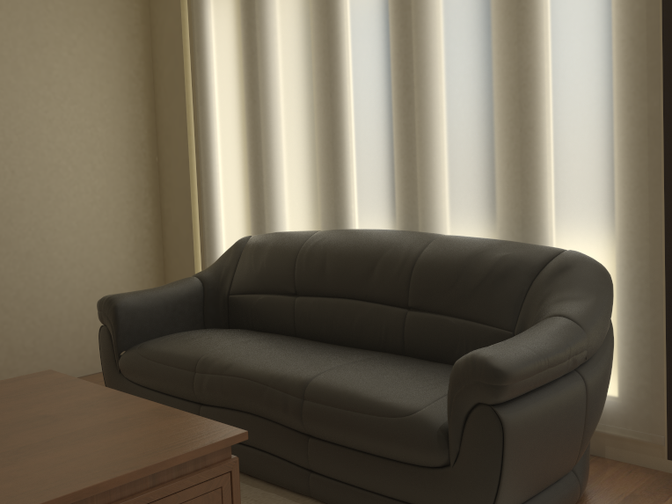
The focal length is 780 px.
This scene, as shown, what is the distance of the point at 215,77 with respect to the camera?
4638 millimetres

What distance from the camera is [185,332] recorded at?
378 cm

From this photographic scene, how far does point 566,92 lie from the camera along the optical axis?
3118 mm

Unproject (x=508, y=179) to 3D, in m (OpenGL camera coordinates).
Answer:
(0.74, 0.31, -3.35)

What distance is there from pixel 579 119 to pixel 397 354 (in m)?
1.21

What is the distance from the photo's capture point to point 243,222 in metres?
4.60

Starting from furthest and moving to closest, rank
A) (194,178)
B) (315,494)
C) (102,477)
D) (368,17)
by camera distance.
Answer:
(194,178) > (368,17) > (315,494) > (102,477)

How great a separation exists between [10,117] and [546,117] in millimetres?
3014

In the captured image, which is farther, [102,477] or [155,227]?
[155,227]

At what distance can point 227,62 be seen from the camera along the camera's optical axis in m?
4.55

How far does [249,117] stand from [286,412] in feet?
6.89

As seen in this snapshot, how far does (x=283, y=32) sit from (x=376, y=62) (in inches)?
27.3

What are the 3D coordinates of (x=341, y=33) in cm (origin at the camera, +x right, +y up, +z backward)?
(3, 110, -391)

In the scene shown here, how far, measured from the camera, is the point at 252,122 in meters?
4.45

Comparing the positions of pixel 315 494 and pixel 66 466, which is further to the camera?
pixel 315 494

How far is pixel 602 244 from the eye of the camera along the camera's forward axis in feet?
10.1

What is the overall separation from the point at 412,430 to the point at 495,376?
372 mm

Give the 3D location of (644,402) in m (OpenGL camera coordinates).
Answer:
(1.19, -0.58, -3.05)

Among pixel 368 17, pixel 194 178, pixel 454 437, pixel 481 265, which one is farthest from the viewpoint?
pixel 194 178

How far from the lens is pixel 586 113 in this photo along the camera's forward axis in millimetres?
3073

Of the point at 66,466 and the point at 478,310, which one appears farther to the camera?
the point at 478,310

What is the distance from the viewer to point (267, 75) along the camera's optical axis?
432 centimetres

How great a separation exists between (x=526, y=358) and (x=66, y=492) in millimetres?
1336
